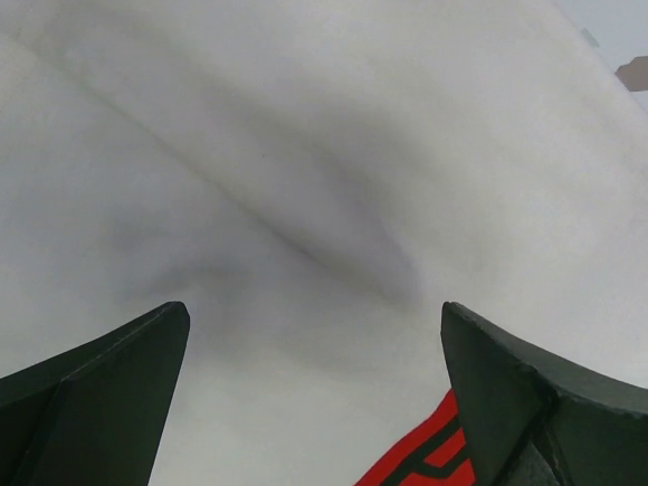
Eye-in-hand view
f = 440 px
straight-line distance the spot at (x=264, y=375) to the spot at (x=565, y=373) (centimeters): 12.0
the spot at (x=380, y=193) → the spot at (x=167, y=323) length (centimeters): 8.3
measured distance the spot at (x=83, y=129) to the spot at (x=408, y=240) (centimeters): 11.8
